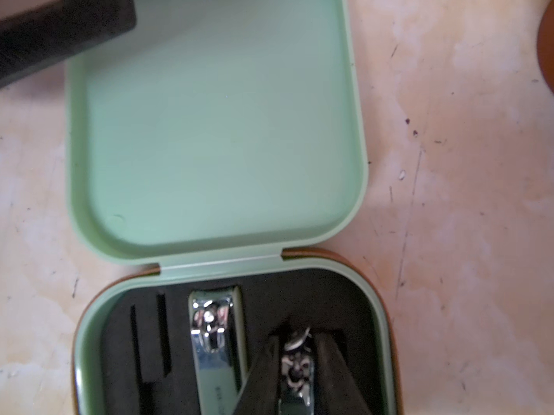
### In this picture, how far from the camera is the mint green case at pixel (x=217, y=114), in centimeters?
11 cm or so.

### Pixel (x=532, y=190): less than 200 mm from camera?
Yes

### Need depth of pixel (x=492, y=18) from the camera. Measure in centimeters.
I'd say 11 cm.

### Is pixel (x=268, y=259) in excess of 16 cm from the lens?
No

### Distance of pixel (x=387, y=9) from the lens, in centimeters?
About 11 cm.

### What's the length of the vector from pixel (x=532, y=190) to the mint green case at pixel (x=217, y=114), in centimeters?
approx 14 cm

